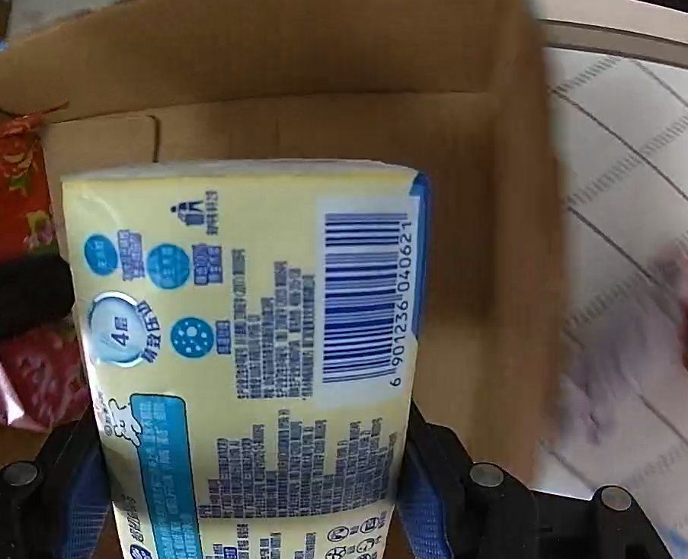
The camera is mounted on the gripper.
Input: does pixel column 329, row 62 sit further than 300 mm away from the lens
Yes or no?
Output: No.
Input: In this picture, how far from the camera is pixel column 206, row 361, in mm?
Output: Roughly 78 mm.
Input: How far does the camera sit from pixel column 484, row 139, in mm?
Output: Roughly 241 mm.
Input: For this image, determine the depth of pixel column 388, row 107. (Unit: mm)
Output: Roughly 250 mm.
Input: Give the depth of pixel column 356, row 281 relative to the camera. (Unit: mm)
Output: Roughly 79 mm.
